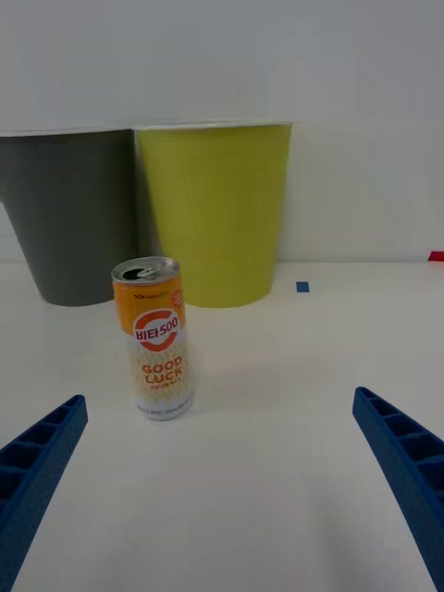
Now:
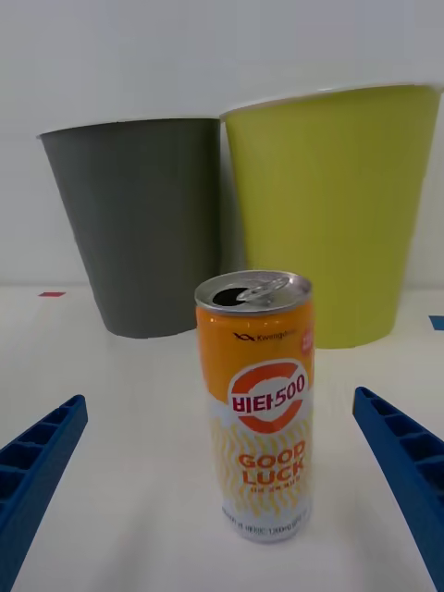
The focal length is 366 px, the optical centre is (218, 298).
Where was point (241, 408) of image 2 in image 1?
[141, 337]
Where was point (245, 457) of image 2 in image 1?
[146, 367]
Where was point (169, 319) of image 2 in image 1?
[97, 290]
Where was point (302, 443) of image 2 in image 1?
[179, 358]
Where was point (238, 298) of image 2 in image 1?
[137, 275]
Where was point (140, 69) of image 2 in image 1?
[60, 71]
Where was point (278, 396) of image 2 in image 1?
[161, 329]
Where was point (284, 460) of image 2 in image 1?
[168, 367]
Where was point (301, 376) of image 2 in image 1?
[174, 318]
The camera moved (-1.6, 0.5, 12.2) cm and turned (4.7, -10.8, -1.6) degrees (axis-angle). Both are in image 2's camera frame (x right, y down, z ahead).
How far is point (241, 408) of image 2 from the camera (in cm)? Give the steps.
Same point in image 1: (141, 337)
Lens distortion: small
Corrected for the turn = (141, 337) rotated by (-4.7, 10.8, 1.6) degrees = (209, 365)
Parallax in y = 365 - 408 = -43 px
Pixels from centre = 365 - 298 = 67 px
Depth = (focal length * move down - pixels from centre * move ahead) / parallax = (366 * 0.5 - 67 * 12.2) / (-43) = (183 - 817.4) / (-43) = -634.4 / (-43) = 14.8 cm
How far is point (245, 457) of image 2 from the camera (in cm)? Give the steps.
Same point in image 1: (146, 367)
Lens distortion: small
Corrected for the turn = (146, 367) rotated by (-4.7, 10.8, 1.6) degrees = (213, 396)
Parallax in y = 396 - 457 = -61 px
Pixels from centre = 396 - 298 = 98 px
Depth = (focal length * move down - pixels from centre * move ahead) / parallax = (366 * 0.5 - 98 * 12.2) / (-61) = (183 - 1195.6) / (-61) = -1012.6 / (-61) = 16.6 cm
